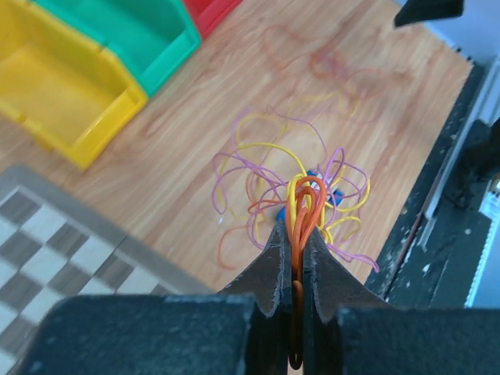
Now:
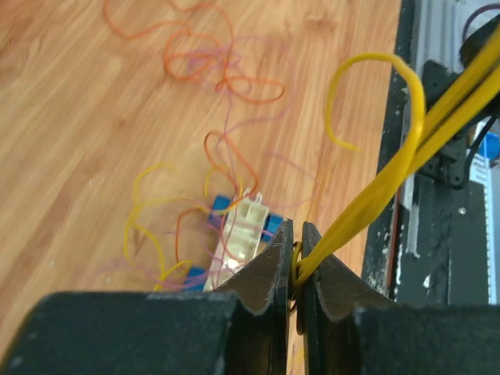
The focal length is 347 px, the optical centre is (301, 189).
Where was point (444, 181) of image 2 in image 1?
[461, 207]
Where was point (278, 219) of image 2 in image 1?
[340, 194]
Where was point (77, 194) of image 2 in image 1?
[232, 148]
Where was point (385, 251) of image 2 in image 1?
[403, 241]
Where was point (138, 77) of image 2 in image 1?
[278, 88]
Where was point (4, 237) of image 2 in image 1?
[195, 160]
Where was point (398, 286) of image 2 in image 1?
[405, 263]
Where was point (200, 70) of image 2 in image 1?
[314, 92]
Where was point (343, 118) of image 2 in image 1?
[400, 145]
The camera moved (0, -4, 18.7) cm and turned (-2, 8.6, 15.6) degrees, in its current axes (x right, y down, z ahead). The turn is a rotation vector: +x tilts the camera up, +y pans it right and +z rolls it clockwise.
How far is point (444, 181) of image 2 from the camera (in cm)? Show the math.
Same point in image 1: (461, 207)
Lens distortion: small
Without the rotation = (461, 207) rotated by (2, -8.6, -15.6) degrees = (400, 160)
Parallax in x = 400 - 444 = -44 px
Pixels from centre = 400 - 301 = 99 px
Depth = (focal length * move right - pixels from centre * move ahead) / parallax = (347 * 0 - 99 * 18.7) / (-44) = (0 - 1851.3) / (-44) = -1851.3 / (-44) = 42.1 cm
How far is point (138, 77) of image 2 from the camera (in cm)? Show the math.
Same point in image 1: (278, 88)
Lens distortion: small
Without the rotation = (278, 88) rotated by (2, -8.6, -15.6) degrees = (196, 89)
Parallax in x = 196 - 138 = 58 px
Pixels from centre = 196 - 301 = -105 px
Depth = (focal length * move right - pixels from centre * move ahead) / parallax = (347 * 0 - (-105) * 18.7) / 58 = (0 - (-1963.5)) / 58 = 1963.5 / 58 = 33.9 cm
